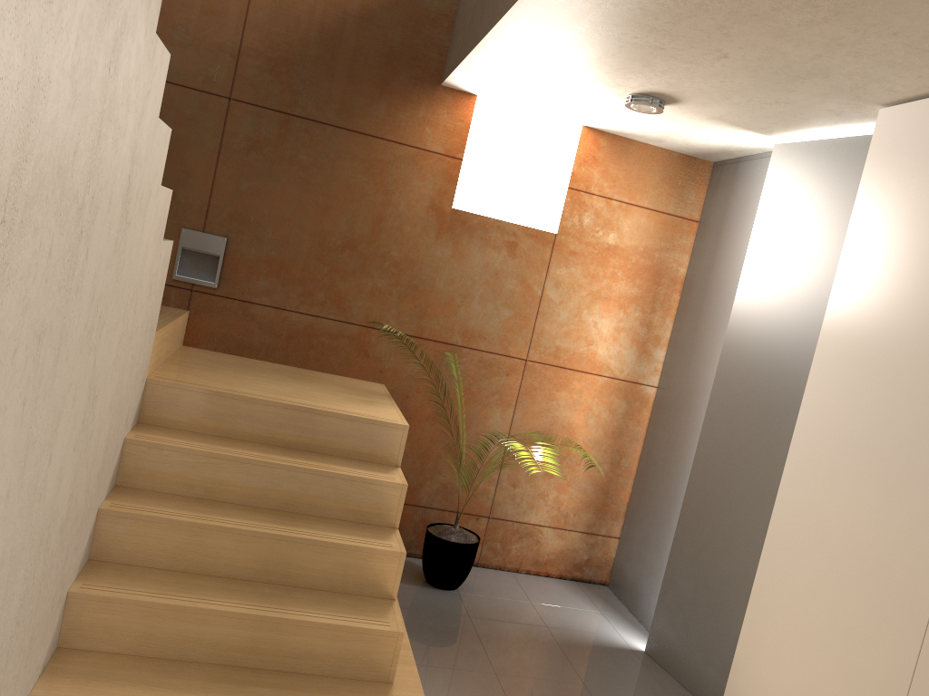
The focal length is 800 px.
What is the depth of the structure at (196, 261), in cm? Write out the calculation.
Endpoints: (204, 232), (194, 283)
Real span ~ 26.2 cm
Apparent span = sqrt((204 - 194)**2 + (283 - 232)**2) = 52 px
Distance from the camera = focal length * real span / apparent span = 800 * 26.2 / 52 = 403.1 cm
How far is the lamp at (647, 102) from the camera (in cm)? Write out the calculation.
Endpoints: (625, 100), (664, 107)
Real span ~ 17.6 cm
Apparent span = sqrt((664 - 625)**2 + (107 - 100)**2) = 40 px
Distance from the camera = focal length * real span / apparent span = 800 * 17.6 / 40 = 352.0 cm
